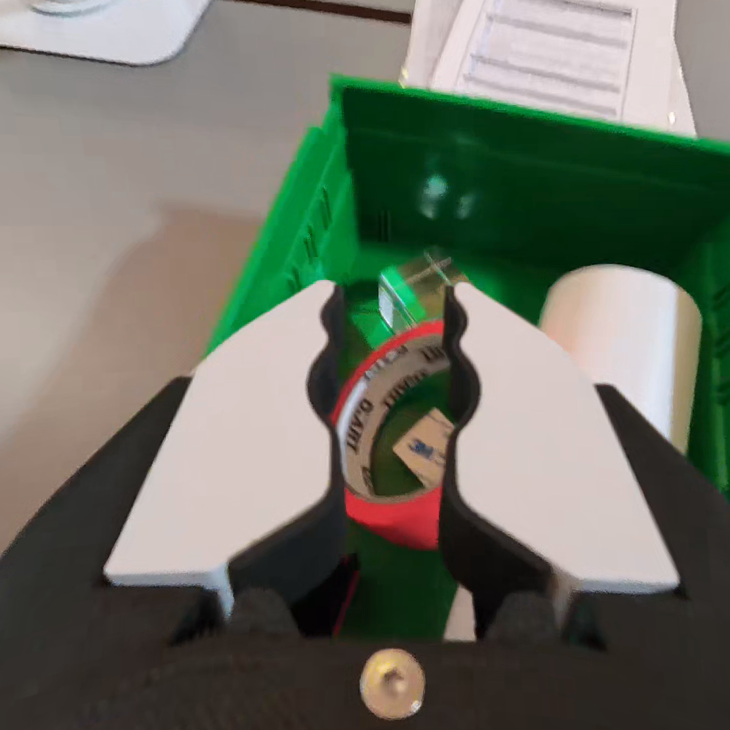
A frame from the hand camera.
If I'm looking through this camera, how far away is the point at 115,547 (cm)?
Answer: about 7.1 cm
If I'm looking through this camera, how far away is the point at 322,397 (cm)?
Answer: about 9.2 cm
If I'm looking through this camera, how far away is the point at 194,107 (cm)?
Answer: about 38.3 cm
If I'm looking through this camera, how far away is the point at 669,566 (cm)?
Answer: about 6.6 cm
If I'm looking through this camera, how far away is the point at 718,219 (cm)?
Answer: about 24.8 cm
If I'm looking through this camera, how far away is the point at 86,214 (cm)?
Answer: about 34.6 cm
